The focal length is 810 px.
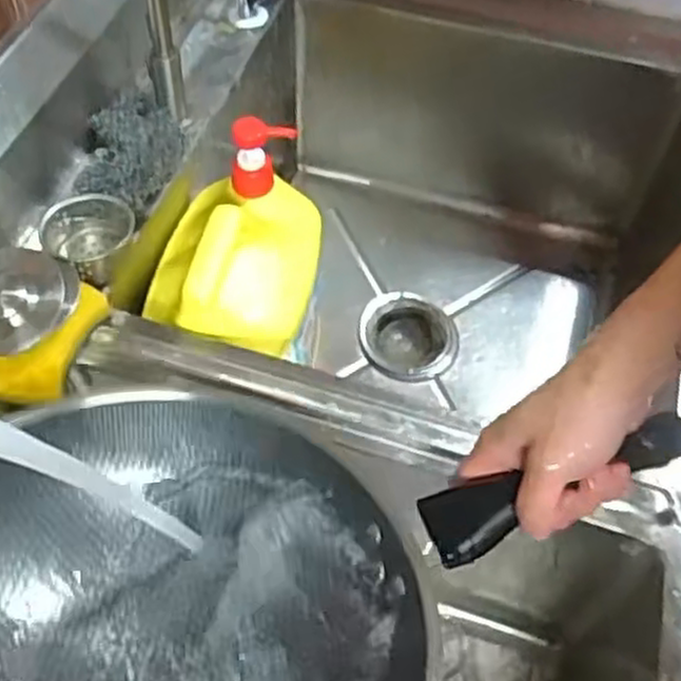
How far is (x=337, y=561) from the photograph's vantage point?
1.733ft

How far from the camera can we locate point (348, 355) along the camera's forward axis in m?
0.934

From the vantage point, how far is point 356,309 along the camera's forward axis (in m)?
0.955

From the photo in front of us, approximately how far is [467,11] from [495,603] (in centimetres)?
60.0

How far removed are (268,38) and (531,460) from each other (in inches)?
24.06

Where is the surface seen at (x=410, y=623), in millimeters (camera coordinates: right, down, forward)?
(40, 160, 478)

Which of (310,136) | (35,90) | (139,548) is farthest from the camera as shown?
(310,136)

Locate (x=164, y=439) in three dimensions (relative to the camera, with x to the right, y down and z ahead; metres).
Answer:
(-0.121, 0.067, 0.562)

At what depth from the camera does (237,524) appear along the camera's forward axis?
564 millimetres

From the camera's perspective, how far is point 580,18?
2.738ft

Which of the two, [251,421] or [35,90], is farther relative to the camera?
[35,90]

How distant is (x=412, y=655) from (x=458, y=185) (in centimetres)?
79.5

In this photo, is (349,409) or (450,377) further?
(450,377)

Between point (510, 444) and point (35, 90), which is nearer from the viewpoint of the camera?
point (510, 444)

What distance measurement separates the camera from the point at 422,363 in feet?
3.103

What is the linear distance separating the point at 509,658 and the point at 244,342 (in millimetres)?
389

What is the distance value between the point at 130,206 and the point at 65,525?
26.3 centimetres

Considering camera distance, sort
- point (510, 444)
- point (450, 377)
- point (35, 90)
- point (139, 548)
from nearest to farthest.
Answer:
1. point (510, 444)
2. point (139, 548)
3. point (35, 90)
4. point (450, 377)

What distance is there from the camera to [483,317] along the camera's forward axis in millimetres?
974

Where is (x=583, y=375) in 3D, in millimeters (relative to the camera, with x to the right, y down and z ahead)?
(141, 20, 478)

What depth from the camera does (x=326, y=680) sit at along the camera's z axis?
49.1cm

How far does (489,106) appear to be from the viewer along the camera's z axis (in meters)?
1.077

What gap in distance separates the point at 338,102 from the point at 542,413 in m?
0.651
